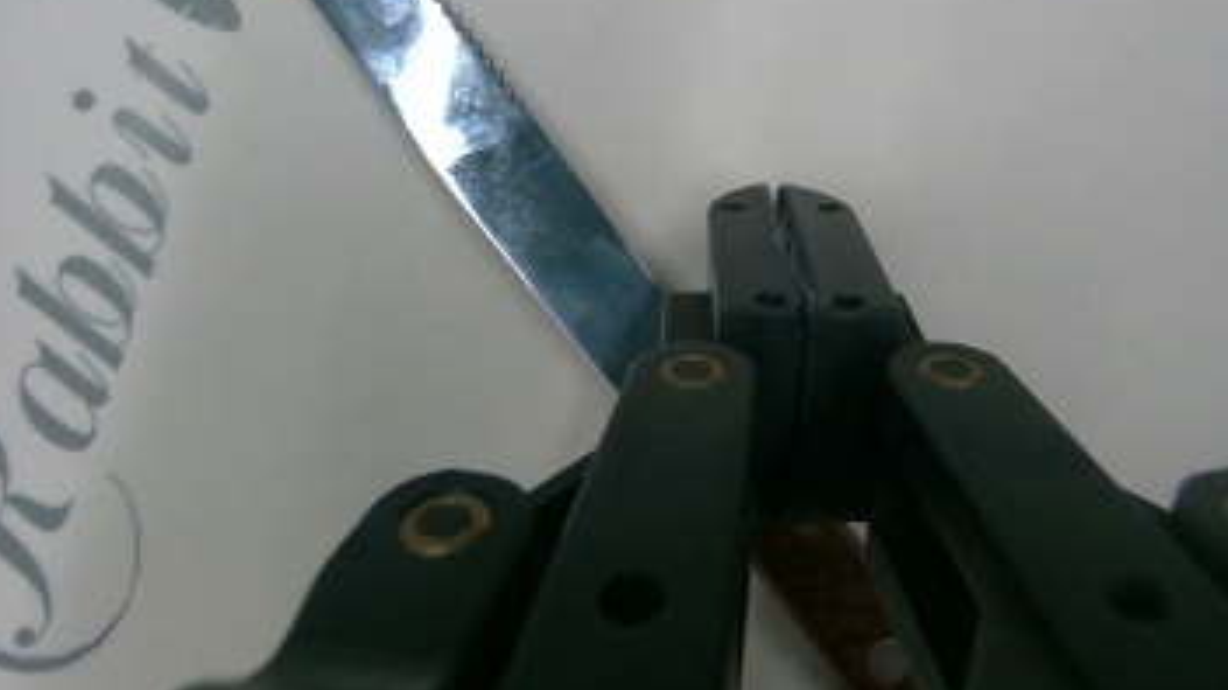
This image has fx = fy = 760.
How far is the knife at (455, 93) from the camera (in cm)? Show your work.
True size ≈ 1.4 cm
Endpoints: (409, 129), (490, 68)
Apparent size = sqrt((490 - 409)^2 + (129 - 68)^2) = 101 px
Distance from the camera = focal length * true size / apparent size = 760 * 1.4 / 101 = 10.5 cm
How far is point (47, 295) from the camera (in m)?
0.102
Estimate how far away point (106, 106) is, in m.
0.103
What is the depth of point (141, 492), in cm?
10.2
